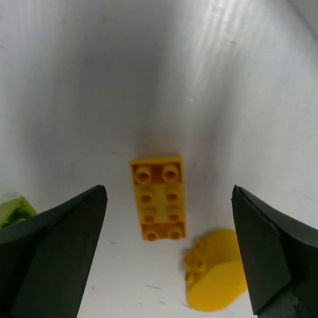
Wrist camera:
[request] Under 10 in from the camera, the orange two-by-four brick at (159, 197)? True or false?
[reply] True.
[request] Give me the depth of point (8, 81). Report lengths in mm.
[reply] 152 mm.
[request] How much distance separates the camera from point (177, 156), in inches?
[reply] 6.7 in.
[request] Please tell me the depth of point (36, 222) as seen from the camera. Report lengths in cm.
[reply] 9.3 cm.
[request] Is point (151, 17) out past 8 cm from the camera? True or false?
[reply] True.
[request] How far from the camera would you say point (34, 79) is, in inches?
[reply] 5.9 in.
